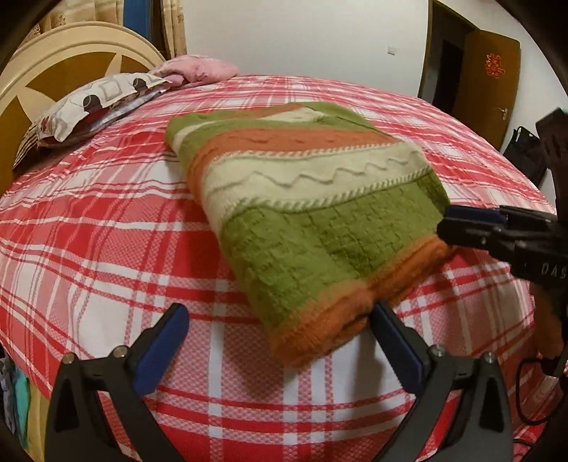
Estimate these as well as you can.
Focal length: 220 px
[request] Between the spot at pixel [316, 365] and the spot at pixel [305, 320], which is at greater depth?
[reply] the spot at pixel [316, 365]
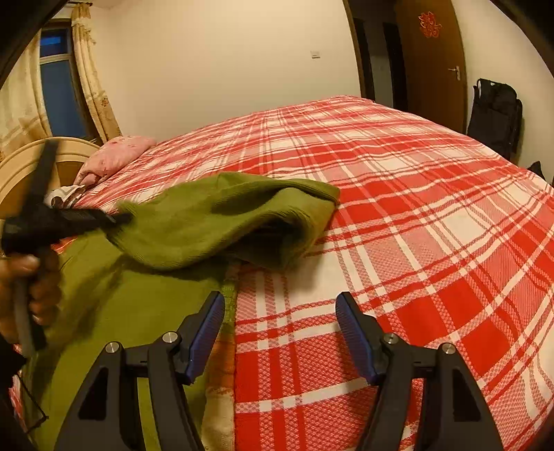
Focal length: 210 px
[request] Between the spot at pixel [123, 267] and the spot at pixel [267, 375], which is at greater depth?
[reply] the spot at pixel [123, 267]
